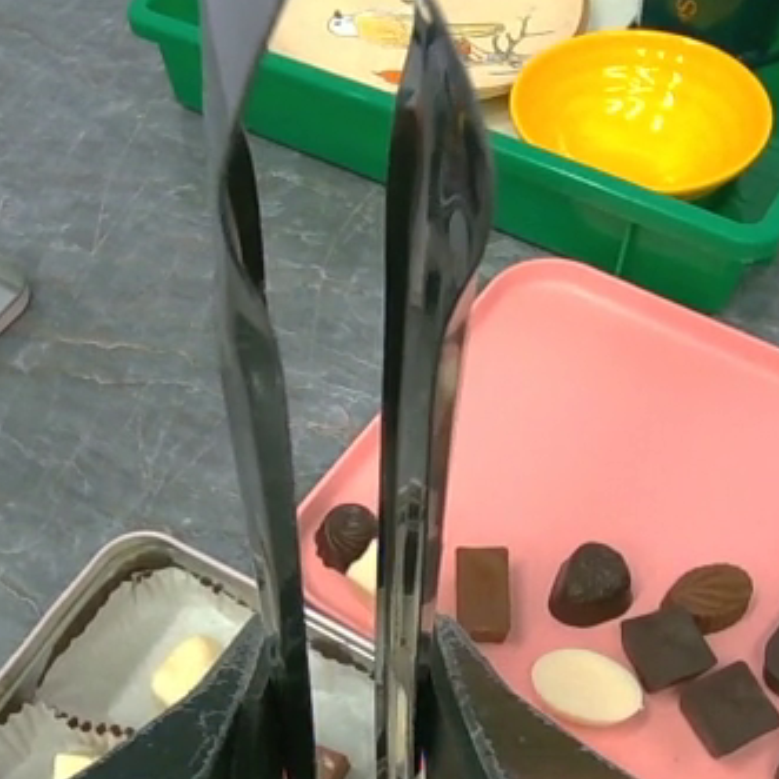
gripper advance to level with the dark chocolate at pixel 594,582 - 126mm
finger-to-pink tray at pixel 624,422 gap - 292mm
required lateral move for the dark chocolate at pixel 594,582 - right
